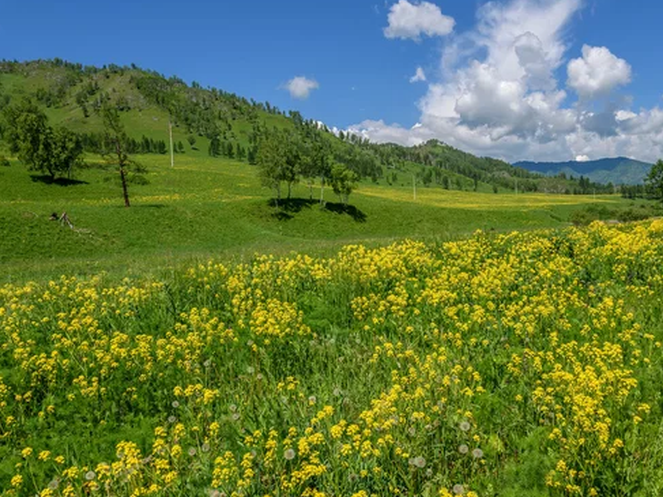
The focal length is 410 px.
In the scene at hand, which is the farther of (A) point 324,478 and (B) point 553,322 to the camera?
(B) point 553,322

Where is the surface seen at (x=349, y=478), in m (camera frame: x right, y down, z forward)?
(0.18, 2.29, 4.07)

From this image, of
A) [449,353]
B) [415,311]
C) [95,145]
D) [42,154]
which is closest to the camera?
[449,353]

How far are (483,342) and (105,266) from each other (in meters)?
23.3

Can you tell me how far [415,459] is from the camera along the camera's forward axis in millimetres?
3932

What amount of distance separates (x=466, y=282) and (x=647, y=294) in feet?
12.8

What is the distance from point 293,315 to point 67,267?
2160 centimetres

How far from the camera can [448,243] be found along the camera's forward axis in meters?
15.3

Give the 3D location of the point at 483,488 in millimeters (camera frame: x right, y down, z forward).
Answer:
(1548, 2423, 4065)

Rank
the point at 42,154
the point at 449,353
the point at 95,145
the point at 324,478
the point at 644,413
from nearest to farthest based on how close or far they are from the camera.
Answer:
the point at 324,478 < the point at 644,413 < the point at 449,353 < the point at 95,145 < the point at 42,154

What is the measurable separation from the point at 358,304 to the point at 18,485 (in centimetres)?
626

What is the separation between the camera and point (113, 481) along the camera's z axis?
4538 mm

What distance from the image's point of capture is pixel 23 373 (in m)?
6.99

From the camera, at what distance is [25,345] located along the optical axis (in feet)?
26.0

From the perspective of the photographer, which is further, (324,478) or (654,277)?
(654,277)

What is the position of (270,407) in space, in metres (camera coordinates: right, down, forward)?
(-0.84, 2.21, 5.74)

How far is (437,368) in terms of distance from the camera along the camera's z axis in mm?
6222

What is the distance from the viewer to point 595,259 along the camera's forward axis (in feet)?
38.3

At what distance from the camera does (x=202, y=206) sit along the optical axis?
54.2 m

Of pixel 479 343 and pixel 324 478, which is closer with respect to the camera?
pixel 324 478

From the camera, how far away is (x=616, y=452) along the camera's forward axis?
12.7ft

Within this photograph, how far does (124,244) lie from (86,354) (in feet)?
112

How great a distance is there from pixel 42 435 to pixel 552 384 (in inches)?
280
